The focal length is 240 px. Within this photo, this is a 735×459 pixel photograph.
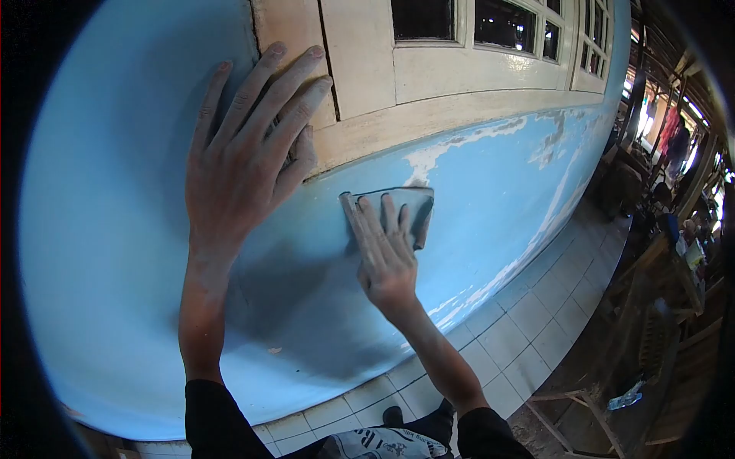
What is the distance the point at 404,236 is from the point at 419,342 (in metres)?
0.154

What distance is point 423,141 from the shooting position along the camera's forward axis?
25.6 centimetres

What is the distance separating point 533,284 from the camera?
154.6cm

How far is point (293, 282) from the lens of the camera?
0.296 metres

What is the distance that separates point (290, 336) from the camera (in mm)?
391

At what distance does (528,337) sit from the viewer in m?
1.281

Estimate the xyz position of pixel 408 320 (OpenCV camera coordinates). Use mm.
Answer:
(37, 113, 297)

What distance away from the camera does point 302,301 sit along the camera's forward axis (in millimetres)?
336

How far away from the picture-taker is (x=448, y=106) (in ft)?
0.779

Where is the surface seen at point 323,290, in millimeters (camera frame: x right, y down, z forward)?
(-86, 84, 344)

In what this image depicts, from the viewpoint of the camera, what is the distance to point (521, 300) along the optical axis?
1.471 m

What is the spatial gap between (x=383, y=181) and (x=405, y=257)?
9.0 cm

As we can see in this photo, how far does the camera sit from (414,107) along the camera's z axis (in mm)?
218

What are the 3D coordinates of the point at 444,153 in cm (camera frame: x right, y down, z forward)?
(8.4, -10.5, 28.5)

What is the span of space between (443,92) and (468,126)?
0.076 meters
